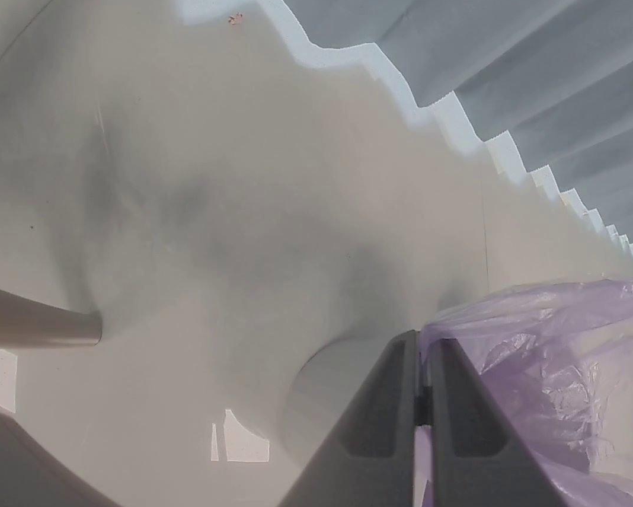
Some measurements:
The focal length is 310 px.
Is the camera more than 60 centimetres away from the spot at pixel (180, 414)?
no

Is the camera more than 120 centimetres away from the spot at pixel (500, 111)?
no

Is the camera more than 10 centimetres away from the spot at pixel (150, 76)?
yes

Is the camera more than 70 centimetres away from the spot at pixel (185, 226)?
no

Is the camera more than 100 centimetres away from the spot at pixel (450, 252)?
no

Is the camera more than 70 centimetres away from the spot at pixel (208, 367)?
no

